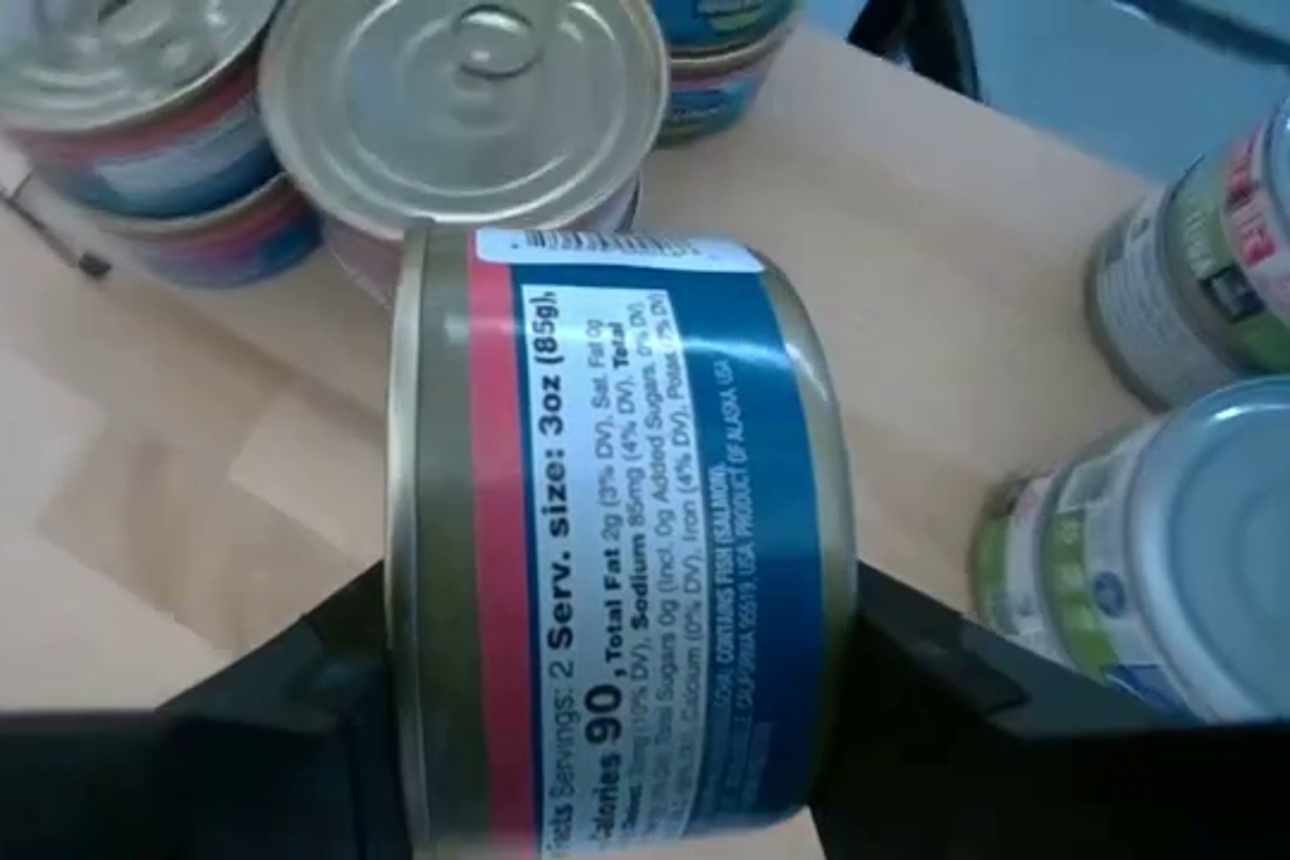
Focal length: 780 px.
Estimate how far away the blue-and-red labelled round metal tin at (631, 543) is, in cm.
7.4
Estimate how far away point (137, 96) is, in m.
0.166
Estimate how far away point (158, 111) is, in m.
0.165
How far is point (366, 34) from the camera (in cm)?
17.1
